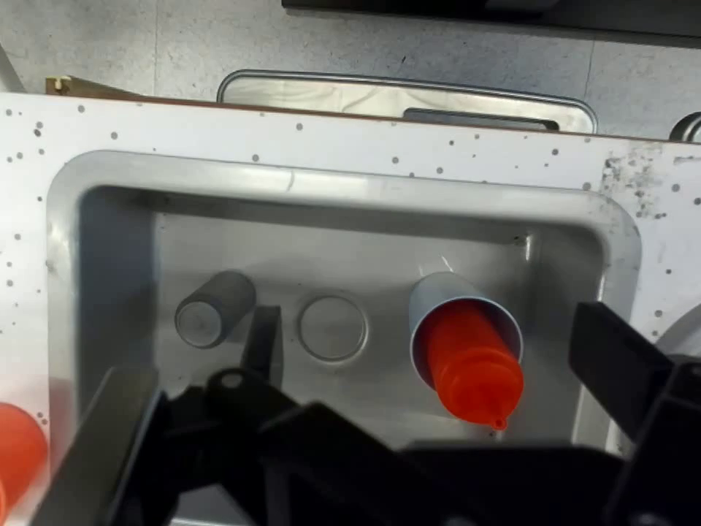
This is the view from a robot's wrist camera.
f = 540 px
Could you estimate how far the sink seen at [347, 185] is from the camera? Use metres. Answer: 0.224 m.
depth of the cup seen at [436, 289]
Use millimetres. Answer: 268 mm.
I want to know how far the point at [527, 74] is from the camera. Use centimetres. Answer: 75.4 cm.
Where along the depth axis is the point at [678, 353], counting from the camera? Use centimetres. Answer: 21.8 cm.
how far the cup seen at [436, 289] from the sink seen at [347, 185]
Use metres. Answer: 0.077 m.
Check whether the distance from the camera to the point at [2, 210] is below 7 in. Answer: No.
